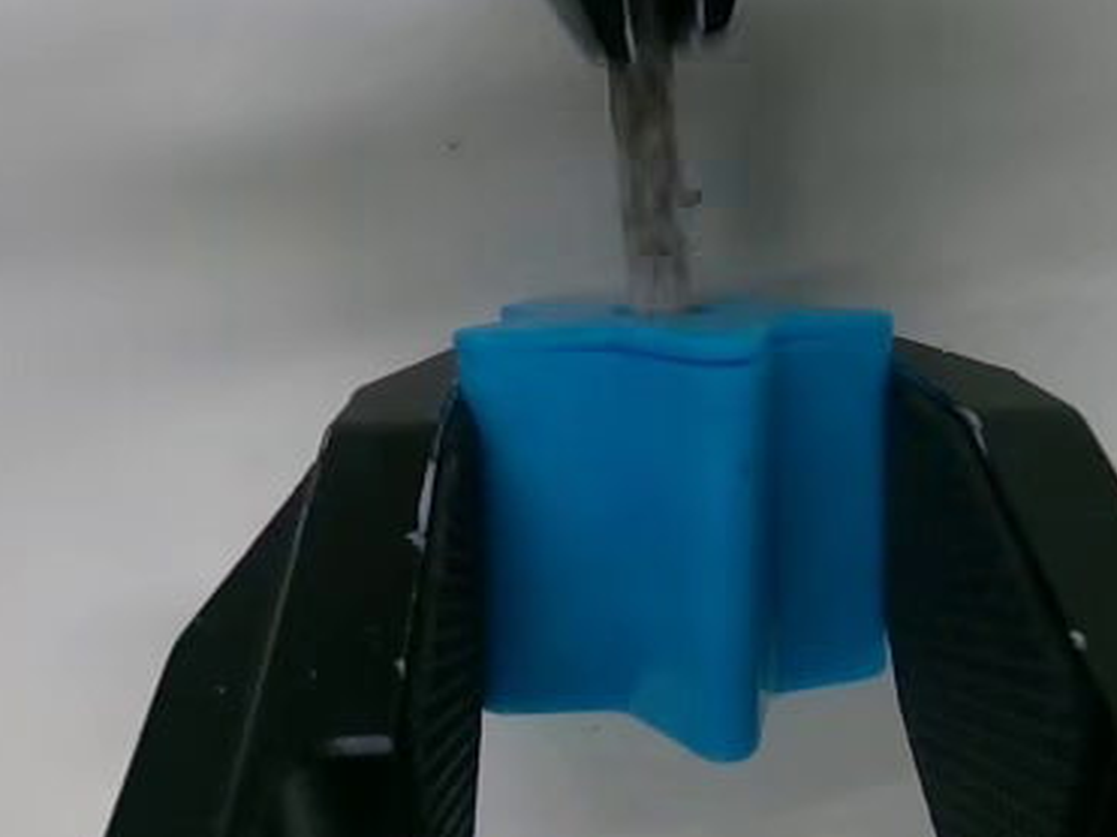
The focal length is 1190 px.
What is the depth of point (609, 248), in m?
0.11
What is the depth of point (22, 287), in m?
0.11
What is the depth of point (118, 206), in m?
0.11
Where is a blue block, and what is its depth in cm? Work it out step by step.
Location: (666, 519)
Endpoints: (669, 735), (676, 317)
Span in the image = √((676 − 669)² + (735 − 317)²) = 418 px
True span ≈ 2.8 cm
Depth = focal length × true span / span in the image = 1190 × 2.8 / 418 = 8.0 cm
